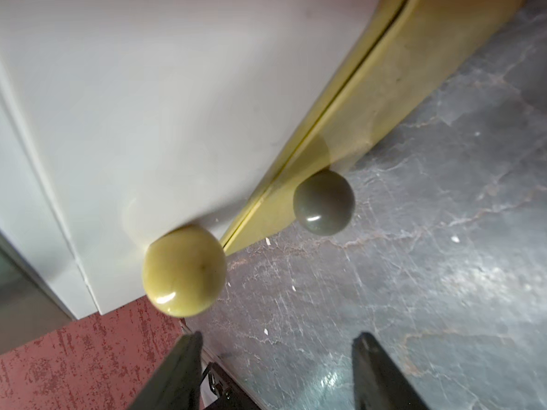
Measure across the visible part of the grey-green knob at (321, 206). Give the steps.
Physical span ≈ 2.7 cm
Edge pixels: (299, 221), (351, 187)
Span in pixels = √((351 - 299)² + (221 - 187)²) = 62 px
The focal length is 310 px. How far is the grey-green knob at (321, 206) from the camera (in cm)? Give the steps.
Distance from the camera = focal length × physical span / span in pixels = 310 × 2.7 / 62 = 13.5 cm
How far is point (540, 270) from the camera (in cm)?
11.6
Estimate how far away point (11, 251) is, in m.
0.076
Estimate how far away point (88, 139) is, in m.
0.055
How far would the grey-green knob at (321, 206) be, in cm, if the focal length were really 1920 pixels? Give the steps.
Distance from the camera = focal length × physical span / span in pixels = 1920 × 2.7 / 62 = 83.6 cm
